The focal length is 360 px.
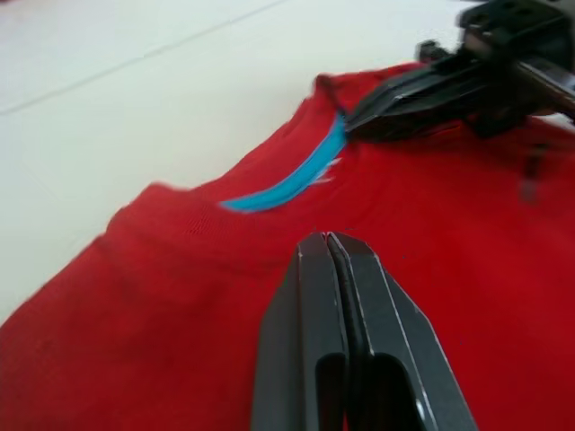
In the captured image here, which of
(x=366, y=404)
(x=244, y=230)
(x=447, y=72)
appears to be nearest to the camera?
(x=366, y=404)

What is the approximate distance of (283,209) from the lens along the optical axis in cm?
13.6

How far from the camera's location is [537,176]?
15.5cm

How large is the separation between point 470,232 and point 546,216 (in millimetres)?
38

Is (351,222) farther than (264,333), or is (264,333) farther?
(351,222)

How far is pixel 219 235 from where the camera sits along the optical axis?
0.387 feet

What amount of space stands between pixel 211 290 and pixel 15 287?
72 millimetres

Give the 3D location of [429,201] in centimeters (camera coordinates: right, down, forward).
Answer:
(6.0, -0.5, 14.5)

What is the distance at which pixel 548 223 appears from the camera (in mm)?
142

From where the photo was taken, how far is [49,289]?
0.357ft

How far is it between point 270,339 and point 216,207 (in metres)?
0.076

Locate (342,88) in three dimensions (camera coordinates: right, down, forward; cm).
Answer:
(3.3, -7.1, 19.8)

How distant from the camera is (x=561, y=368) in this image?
0.351 ft

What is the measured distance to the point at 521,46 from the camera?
0.488ft

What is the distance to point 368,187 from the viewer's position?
14.7cm

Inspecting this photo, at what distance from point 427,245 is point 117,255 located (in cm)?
10.8

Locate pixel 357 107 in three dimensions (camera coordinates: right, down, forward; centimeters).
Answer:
(3.5, -5.2, 16.9)

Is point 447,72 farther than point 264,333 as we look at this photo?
Yes

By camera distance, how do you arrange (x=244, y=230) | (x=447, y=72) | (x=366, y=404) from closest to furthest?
(x=366, y=404) → (x=244, y=230) → (x=447, y=72)

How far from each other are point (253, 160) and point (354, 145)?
0.049 metres

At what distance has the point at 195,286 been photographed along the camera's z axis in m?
0.102

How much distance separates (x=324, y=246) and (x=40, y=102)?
260 millimetres
